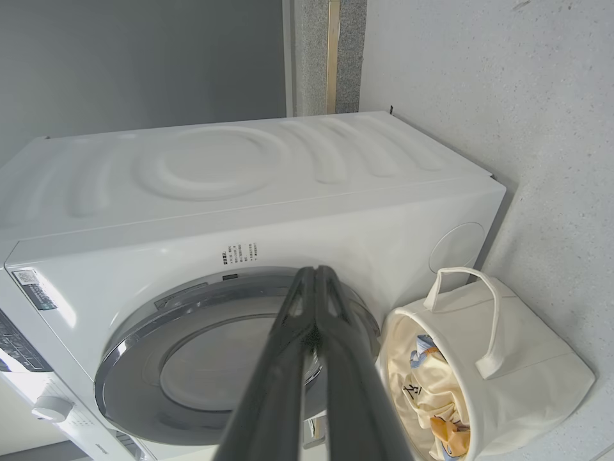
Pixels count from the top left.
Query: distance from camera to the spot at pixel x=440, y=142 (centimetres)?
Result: 67.9
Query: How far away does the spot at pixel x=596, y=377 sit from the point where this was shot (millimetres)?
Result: 417
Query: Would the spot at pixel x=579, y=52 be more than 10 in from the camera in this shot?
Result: yep
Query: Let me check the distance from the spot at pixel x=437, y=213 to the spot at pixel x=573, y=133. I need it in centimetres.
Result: 20.7
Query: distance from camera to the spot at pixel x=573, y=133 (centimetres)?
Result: 40.8
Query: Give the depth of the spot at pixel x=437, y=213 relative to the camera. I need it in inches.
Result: 19.2
